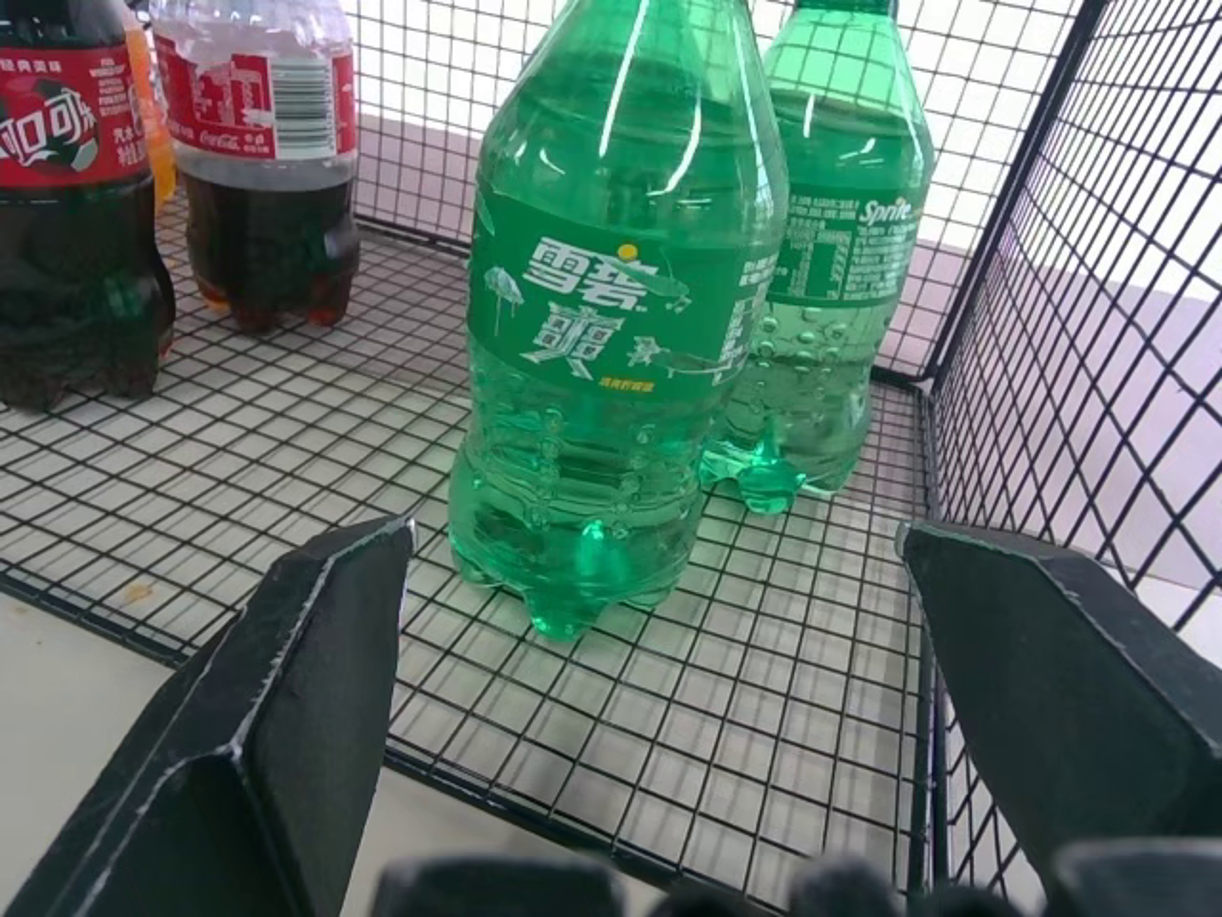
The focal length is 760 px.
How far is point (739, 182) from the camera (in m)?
0.148
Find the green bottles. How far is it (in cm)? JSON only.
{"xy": [623, 325], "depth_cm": 15.3}
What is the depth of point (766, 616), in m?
0.223
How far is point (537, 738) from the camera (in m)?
0.175
